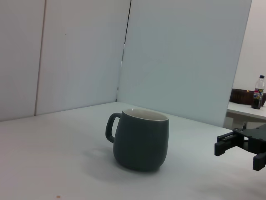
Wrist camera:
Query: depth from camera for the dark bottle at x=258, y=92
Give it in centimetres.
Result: 167.2 cm
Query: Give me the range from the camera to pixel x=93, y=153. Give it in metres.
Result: 0.456 m
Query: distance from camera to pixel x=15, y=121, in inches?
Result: 22.3 in
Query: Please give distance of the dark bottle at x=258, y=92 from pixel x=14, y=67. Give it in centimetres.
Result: 156.5 cm
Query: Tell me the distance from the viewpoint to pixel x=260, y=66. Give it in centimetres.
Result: 201.3 cm
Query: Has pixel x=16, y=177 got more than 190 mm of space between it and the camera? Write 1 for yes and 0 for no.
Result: 1
